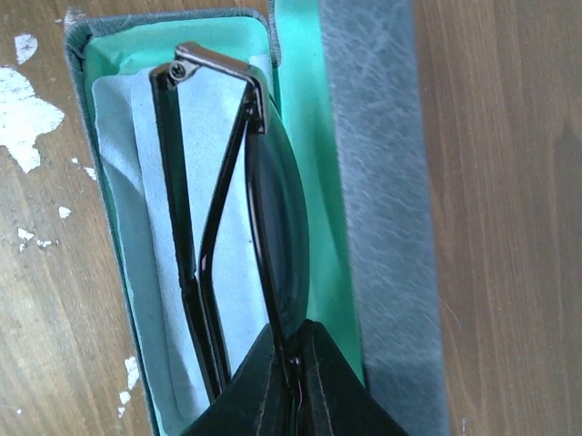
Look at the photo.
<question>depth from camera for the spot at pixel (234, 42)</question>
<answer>roughly 5in</answer>
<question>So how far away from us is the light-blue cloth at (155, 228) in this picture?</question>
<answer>roughly 5in</answer>
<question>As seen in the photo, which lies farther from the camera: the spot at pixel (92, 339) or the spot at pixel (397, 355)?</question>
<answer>the spot at pixel (92, 339)</answer>
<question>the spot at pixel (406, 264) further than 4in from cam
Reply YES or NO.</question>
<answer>NO</answer>
